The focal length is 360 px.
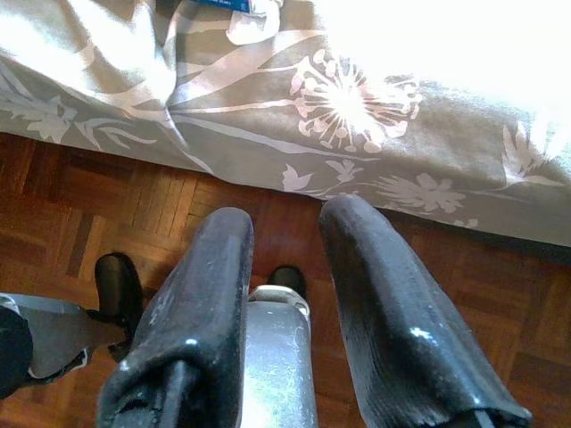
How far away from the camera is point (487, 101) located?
241 mm

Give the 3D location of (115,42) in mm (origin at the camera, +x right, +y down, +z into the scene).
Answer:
(-119, -122, 253)

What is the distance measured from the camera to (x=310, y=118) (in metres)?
0.27

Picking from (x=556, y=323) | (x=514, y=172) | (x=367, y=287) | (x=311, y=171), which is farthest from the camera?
(x=556, y=323)

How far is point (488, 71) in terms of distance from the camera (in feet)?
0.79

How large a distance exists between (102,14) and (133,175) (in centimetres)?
48.3

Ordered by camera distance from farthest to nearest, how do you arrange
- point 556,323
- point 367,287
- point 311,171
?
1. point 556,323
2. point 311,171
3. point 367,287

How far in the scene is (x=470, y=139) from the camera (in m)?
0.25

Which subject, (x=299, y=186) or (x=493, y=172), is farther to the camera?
(x=299, y=186)

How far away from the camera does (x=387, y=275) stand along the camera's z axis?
6.2 centimetres

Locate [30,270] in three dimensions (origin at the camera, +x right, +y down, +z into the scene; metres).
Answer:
(-0.503, 0.114, 0.714)

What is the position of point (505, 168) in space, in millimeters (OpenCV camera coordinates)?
(161, -33, 257)

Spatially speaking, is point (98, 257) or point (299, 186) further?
point (98, 257)

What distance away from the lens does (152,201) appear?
2.277 feet

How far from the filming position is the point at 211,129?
0.967 feet

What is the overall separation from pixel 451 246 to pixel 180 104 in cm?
57.8

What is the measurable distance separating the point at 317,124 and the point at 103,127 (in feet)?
0.76

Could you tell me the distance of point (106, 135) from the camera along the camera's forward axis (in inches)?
15.12

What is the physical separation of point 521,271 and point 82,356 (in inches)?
29.22

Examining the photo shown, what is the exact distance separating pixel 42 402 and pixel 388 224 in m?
0.91

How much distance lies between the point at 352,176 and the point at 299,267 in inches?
15.20

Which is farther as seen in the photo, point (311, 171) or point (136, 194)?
point (136, 194)

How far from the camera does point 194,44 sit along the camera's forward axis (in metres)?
0.26
